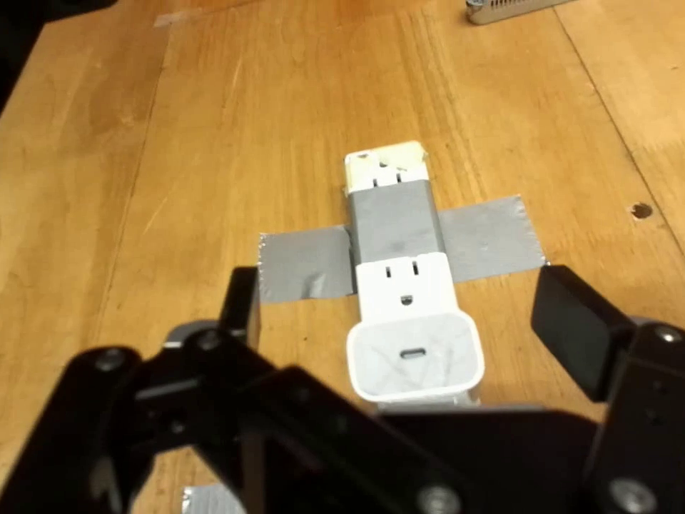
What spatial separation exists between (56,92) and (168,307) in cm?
29.0

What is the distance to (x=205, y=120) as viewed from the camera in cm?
39.7

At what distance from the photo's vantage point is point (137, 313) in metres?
0.30

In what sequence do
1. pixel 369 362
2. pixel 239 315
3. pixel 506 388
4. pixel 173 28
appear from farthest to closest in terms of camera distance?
pixel 173 28 → pixel 506 388 → pixel 369 362 → pixel 239 315

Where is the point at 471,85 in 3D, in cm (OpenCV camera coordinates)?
(8.7, -11.6, 36.1)

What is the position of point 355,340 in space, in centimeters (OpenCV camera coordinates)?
(0.4, 2.9, 18.0)

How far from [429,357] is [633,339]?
0.214 ft

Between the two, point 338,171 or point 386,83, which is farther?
point 386,83

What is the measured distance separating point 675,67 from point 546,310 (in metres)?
0.26

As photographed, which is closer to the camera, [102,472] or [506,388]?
[102,472]

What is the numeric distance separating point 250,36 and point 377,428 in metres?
0.44

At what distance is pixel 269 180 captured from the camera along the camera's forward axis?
346mm

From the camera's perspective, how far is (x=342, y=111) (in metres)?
0.37

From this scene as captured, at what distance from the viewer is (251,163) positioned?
14.16 inches

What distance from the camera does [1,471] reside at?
26.2 cm

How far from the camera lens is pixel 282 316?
0.28 meters

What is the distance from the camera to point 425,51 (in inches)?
15.44

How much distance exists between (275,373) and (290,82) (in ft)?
1.14

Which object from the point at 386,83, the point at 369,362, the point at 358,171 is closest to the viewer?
the point at 369,362

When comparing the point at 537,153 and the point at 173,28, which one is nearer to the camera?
the point at 537,153

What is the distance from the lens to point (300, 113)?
37.9cm

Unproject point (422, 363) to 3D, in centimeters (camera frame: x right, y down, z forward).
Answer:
(2.6, 3.5, 17.2)

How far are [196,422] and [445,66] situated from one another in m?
0.33
